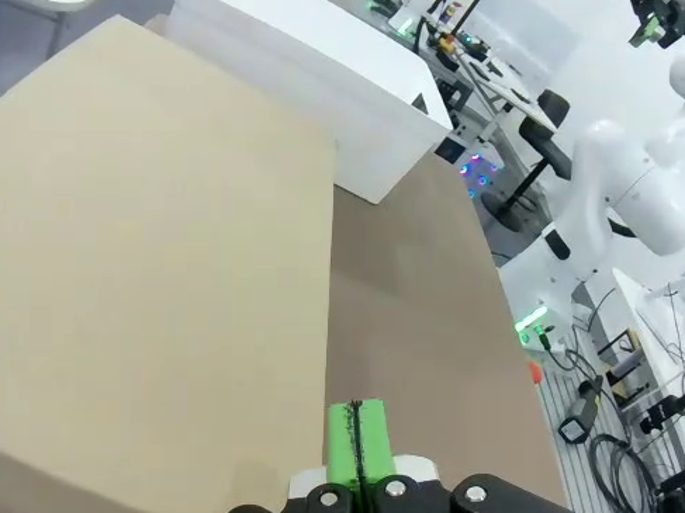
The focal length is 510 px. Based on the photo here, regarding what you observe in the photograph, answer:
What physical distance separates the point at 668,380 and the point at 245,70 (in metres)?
1.075

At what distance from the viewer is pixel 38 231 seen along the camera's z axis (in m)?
0.195

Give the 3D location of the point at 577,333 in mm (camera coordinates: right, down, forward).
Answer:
(536, 172, 1073)

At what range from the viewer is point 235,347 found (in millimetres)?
219

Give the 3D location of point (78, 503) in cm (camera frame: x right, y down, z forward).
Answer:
(-9.1, 8.5, 14.6)

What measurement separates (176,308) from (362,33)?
0.618 meters

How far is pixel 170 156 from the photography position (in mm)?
283

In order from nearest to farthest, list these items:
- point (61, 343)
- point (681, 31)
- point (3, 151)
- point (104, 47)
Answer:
point (61, 343) → point (3, 151) → point (104, 47) → point (681, 31)

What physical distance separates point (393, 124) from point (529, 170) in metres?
3.637

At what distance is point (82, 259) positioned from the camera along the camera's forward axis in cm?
20.0

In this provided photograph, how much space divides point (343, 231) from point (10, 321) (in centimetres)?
43.0

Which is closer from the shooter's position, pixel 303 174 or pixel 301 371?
pixel 301 371

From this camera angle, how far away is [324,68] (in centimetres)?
51.8

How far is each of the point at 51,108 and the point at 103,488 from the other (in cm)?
21.2

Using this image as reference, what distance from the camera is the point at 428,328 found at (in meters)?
0.534

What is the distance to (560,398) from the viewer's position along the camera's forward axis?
85.7 centimetres

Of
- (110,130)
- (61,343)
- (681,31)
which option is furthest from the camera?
(681,31)

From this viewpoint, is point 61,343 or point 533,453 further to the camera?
point 533,453

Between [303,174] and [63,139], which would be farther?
[303,174]

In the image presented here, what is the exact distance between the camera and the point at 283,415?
20.9cm

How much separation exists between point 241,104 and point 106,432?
27.8 centimetres

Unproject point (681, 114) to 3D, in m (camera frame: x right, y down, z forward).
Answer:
(0.589, -0.250, 0.727)

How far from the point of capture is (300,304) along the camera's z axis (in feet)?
0.865
